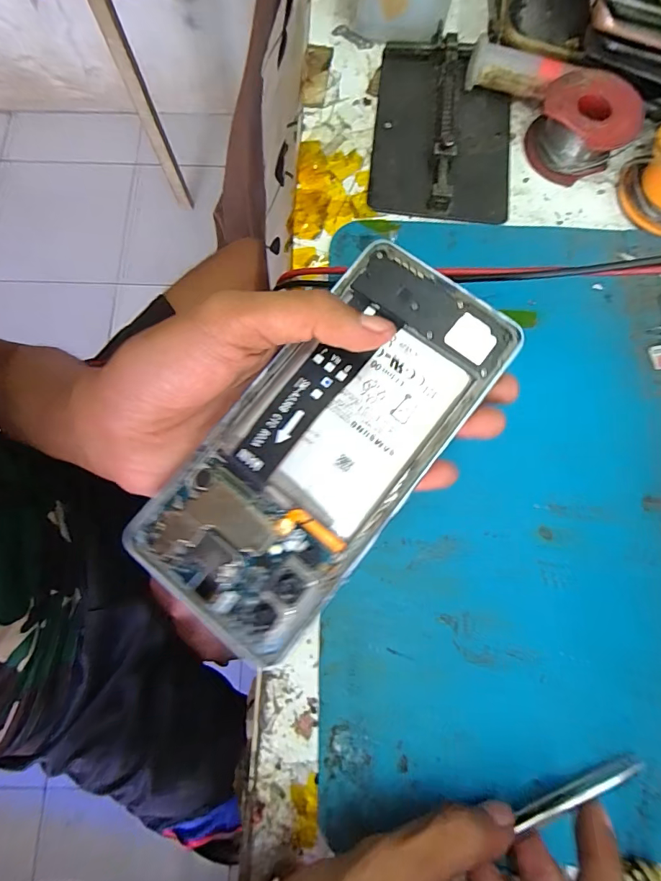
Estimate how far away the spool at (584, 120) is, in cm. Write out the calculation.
Opposite edges: (534, 171), (628, 82)
True size parallel to the image plane ≈ 7.2 cm
Size in the image = √((628 − 534)² + (171 − 82)²) = 129 px
Focal length ≈ 430 px
Distance from the camera = focal length × true size ÷ size in the image = 430 × 7.2 ÷ 129 = 24.0 cm
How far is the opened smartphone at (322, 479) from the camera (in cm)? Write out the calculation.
Opposite edges: (459, 285), (195, 619)
True size parallel to the image plane ≈ 15.9 cm
Size in the image = √((459 − 195)² + (619 − 285)²) = 426 px
Distance from the camera = focal length × true size ÷ size in the image = 430 × 15.9 ÷ 426 = 16.0 cm
